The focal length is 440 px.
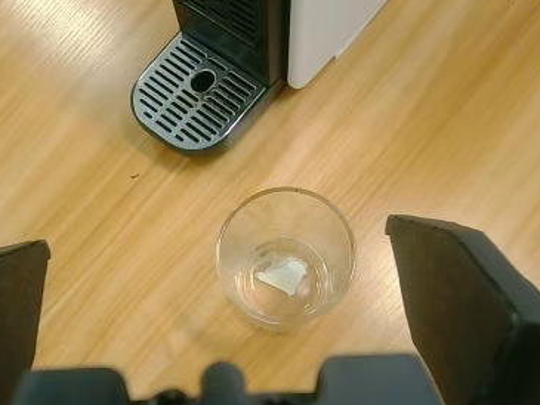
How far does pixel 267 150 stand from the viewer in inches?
13.33

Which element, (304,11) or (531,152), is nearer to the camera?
(304,11)

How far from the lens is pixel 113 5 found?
38.9 centimetres

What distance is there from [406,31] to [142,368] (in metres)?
0.318

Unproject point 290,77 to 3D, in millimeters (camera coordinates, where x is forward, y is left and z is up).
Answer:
(333, -13, 87)

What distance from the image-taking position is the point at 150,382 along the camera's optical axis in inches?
10.89

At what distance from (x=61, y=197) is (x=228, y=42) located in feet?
0.546

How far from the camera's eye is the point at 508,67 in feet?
1.176

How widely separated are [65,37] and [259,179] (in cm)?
21.1

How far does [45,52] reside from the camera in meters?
0.375

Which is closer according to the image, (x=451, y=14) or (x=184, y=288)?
(x=184, y=288)

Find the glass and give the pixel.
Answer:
[284, 259]

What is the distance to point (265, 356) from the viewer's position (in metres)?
0.283

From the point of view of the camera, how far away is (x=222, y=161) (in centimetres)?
33.6

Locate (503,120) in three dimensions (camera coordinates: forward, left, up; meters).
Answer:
(0.343, -0.163, 0.056)

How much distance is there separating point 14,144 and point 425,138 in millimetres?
315

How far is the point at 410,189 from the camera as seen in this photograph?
32.5 centimetres

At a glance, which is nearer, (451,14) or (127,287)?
(127,287)
